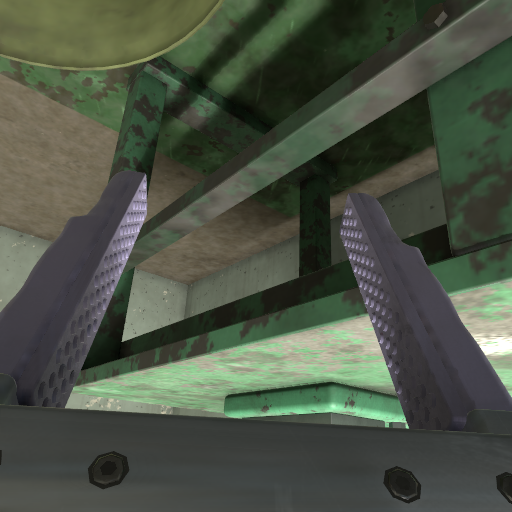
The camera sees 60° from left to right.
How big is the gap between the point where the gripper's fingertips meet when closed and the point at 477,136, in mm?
167

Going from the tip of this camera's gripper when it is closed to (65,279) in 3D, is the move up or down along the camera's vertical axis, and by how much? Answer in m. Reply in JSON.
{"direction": "down", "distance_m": 0.025}

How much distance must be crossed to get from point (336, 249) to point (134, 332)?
0.952 m

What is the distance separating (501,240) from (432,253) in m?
0.097

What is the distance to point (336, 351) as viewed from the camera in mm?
364

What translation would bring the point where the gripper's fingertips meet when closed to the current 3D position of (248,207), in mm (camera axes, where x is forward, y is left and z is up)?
(1284, 21, 138)

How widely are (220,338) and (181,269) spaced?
1588 mm

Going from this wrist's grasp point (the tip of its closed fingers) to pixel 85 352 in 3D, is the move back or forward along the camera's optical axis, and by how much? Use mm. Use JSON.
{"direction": "back", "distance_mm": 65}

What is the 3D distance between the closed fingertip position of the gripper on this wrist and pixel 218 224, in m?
1.407

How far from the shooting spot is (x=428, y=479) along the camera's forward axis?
58mm

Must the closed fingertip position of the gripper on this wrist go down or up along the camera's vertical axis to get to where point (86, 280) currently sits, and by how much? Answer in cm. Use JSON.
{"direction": "down", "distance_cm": 2.5}

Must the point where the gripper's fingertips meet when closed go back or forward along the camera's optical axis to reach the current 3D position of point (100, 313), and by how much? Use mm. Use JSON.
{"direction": "back", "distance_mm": 55}

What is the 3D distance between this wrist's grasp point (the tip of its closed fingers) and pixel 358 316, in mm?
145

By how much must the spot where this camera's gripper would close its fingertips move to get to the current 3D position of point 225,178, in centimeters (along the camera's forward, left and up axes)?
(24.0, 2.4, 5.1)

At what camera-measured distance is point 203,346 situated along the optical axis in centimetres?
40.8

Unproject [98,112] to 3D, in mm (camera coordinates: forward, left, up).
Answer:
(1084, 383, 349)

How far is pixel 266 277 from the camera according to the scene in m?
1.667

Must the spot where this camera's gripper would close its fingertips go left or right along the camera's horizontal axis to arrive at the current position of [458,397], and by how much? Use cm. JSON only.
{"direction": "right", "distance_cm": 4.2}

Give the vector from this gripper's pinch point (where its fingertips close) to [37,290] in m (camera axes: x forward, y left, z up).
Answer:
(-0.070, 0.044, -0.027)

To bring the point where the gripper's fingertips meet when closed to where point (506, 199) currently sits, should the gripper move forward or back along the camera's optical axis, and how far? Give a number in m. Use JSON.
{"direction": "forward", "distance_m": 0.065}
